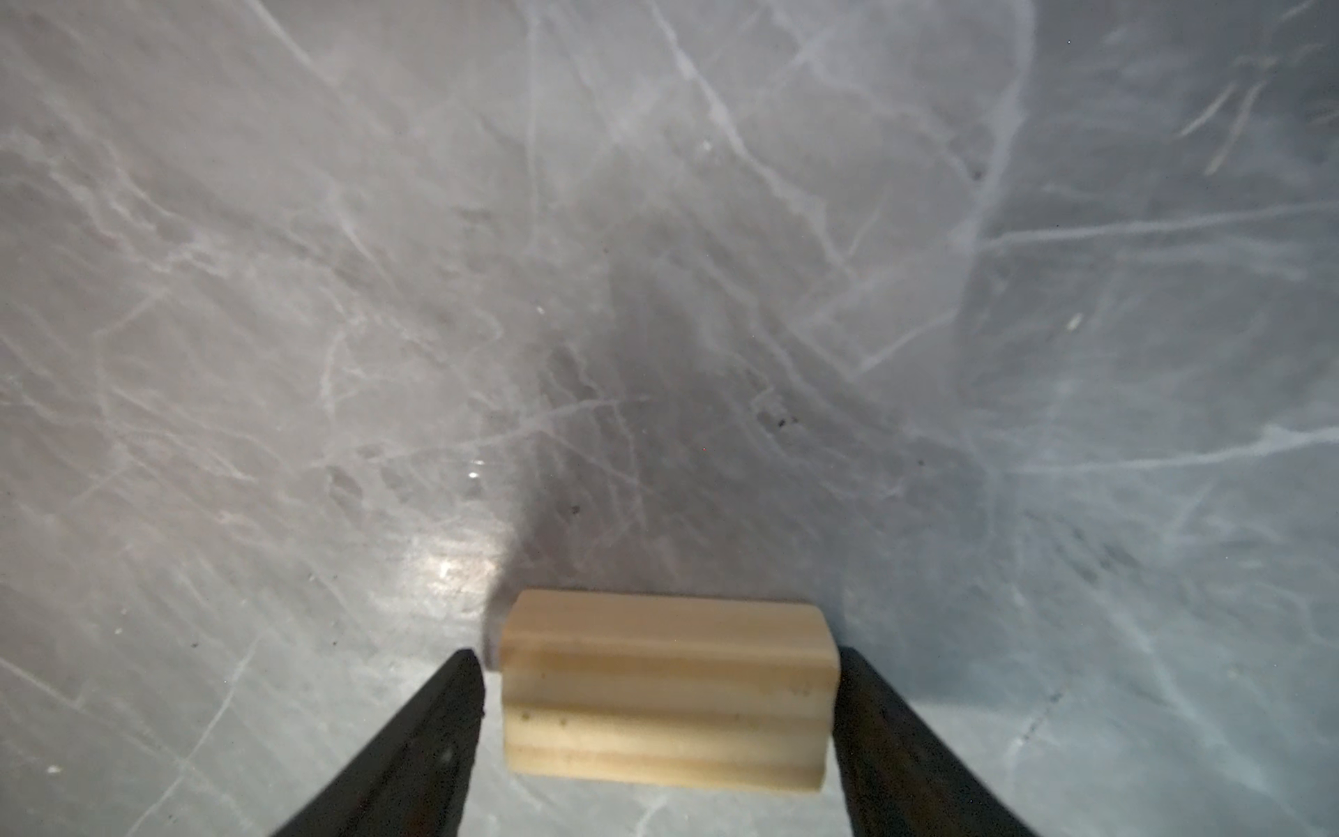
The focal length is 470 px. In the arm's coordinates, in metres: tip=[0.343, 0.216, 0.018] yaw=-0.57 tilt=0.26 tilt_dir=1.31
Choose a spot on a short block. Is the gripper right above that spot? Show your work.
Short block: pixel (666, 704)
Spot straight below the gripper: (648, 674)
Gap right in the image ≈ 0.004 m
Gap up in the image ≈ 0.003 m
Image right, in the arm's axes = (cos(yaw), sin(yaw)) = (cos(-0.57), sin(-0.57)) = (0.842, -0.540)
Image up, in the arm's axes = (-sin(yaw), cos(yaw)) = (0.540, 0.842)
Move = gap right × image right + gap up × image up = 0.004 × (0.842, -0.540) + 0.003 × (0.540, 0.842) = (0.005, 0.000) m
Goal = tip + move = (0.343, 0.216) + (0.005, 0.000) = (0.348, 0.216) m
Distance to move = √(0.005² + 0.000²) = 0.005 m
Lined up (within 0.02 m)? 0.005 < 0.02, so yes
